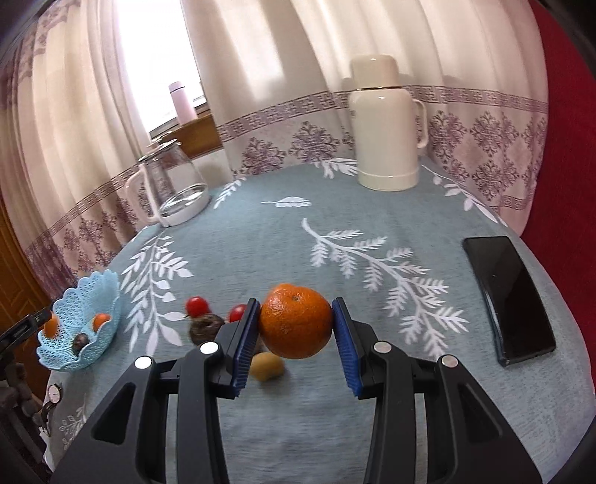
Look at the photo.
<question>Report the depth value at pixel (444, 277). Reply in plain English.</question>
<answer>The depth is 204 millimeters.</answer>
<question>Calculate the distance from the cream thermos at (386, 127) to pixel (376, 57). Reply in plain English.</question>
<answer>Approximately 127 millimeters.</answer>
<question>From the camera's point of view, is the cream thermos at (386, 127) or pixel (160, 163) farther away? Reply in plain English.</question>
<answer>The farther one is pixel (160, 163).</answer>
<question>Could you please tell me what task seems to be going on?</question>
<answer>Picking up an orange fruit with a gripper.</answer>
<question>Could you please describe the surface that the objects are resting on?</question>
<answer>They are on a table covered with a grey-blue cloth with a white leaf pattern.</answer>
<question>Which lies at the greater depth: pixel (342, 102) or pixel (253, 408)? Reply in plain English.</question>
<answer>Pixel (342, 102) is the more distant one.</answer>
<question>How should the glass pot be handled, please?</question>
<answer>Gently, by its handle, keeping it upright.</answer>
